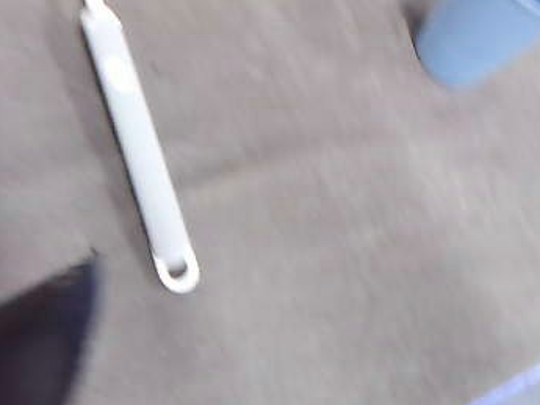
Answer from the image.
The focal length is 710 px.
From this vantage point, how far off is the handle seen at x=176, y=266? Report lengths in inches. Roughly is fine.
about 14 in

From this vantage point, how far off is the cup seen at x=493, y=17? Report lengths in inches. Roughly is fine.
about 18 in

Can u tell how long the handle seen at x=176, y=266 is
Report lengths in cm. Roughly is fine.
about 17 cm

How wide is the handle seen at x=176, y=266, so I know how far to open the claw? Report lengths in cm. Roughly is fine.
about 2 cm

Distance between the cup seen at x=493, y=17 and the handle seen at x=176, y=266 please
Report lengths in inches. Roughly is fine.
about 10 in

